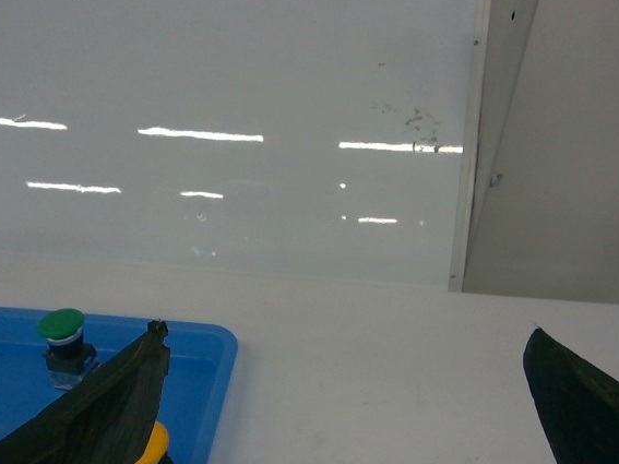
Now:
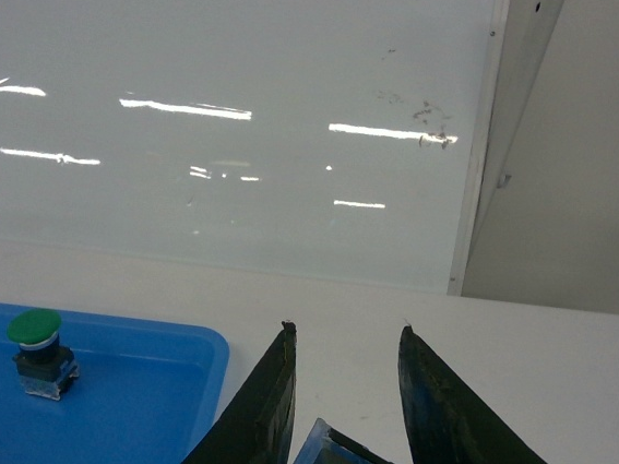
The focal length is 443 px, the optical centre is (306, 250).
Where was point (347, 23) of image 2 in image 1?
[339, 41]
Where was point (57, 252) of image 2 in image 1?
[80, 265]
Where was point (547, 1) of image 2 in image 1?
[521, 10]
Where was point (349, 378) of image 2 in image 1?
[352, 368]
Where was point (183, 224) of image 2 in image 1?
[195, 234]
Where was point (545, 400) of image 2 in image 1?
hidden
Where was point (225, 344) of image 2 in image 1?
[234, 340]
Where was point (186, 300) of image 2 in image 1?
[198, 304]
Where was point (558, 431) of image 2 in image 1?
hidden
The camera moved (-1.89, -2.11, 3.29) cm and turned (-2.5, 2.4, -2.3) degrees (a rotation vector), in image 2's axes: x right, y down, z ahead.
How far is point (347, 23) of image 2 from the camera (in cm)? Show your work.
In image 1: (339, 41)
Lens distortion: small
Corrected for the turn = (339, 41) rotated by (2.5, -2.4, 2.3) degrees = (330, 19)
Parallax in x = 330 - 347 = -17 px
Pixels from centre = 330 - 306 = 24 px
Depth = (focal length * move right - pixels from centre * move ahead) / parallax = (443 * (-1.89) - 24 * 3.29) / (-17) = (-837.27 - 78.96) / (-17) = -916.23 / (-17) = 53.9 cm
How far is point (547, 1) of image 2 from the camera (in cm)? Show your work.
In image 1: (521, 10)
Lens distortion: small
Corrected for the turn = (521, 10) rotated by (2.5, -2.4, 2.3) degrees = (513, -2)
Parallax in x = 513 - 547 = -34 px
Pixels from centre = 513 - 306 = 207 px
Depth = (focal length * move right - pixels from centre * move ahead) / parallax = (443 * (-1.89) - 207 * 3.29) / (-34) = (-837.27 - 681.03) / (-34) = -1518.3 / (-34) = 44.7 cm
